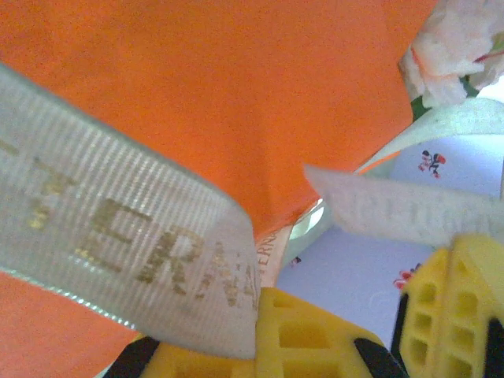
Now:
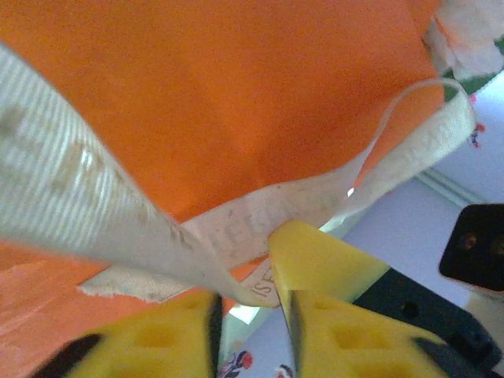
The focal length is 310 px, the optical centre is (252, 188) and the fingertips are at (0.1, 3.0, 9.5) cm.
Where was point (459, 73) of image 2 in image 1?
[428, 101]
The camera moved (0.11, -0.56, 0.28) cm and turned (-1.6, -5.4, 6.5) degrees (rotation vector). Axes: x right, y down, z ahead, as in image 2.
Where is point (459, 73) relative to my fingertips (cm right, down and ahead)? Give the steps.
In image 1: (428, 101)
Lens distortion: small
With the camera's turn undone = (428, 101) rotated by (1.6, 5.4, -6.5) degrees = (458, 64)
Parallax in y = 64 - 73 = -9 px, too small to triangulate
Depth: about 16.0 cm
Right of the camera = (x - centre x) * depth / focal length = (459 - 252) * 16.0 / 310 = 10.7 cm
Down from the camera = (y - centre y) * depth / focal length = (73 - 188) * 16.0 / 310 = -5.9 cm
Offset = (right, down, depth) - fingertips = (10.7, -5.9, 16.0) - (0.1, 3.0, 9.5) = (10.6, -8.9, 6.5) cm
Between the fingers? no
